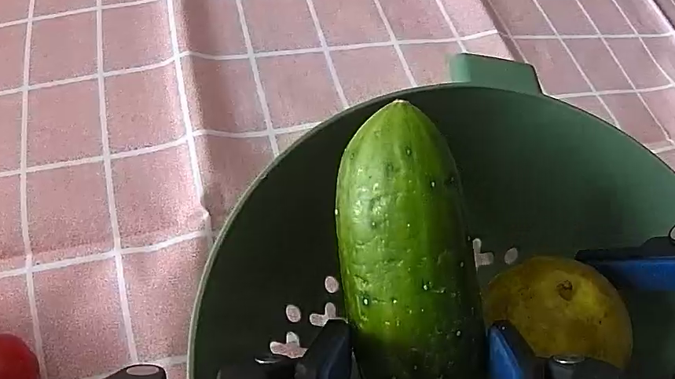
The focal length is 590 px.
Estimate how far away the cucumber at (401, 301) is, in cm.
15.0
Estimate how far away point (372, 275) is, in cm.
14.1
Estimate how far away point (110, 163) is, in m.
0.213
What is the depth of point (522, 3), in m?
0.347
